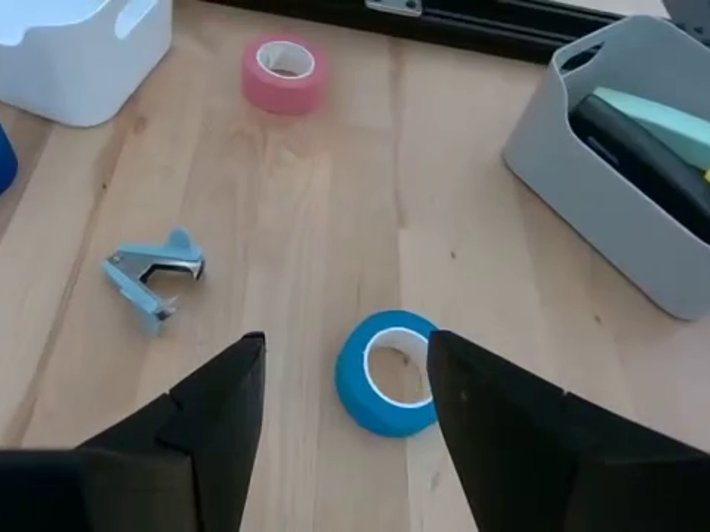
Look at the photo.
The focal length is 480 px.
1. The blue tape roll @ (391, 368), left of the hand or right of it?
right
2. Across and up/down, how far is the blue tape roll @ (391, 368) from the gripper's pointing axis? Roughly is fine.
right by 2 inches; down by 4 inches
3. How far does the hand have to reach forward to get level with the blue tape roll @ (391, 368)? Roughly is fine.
5 inches
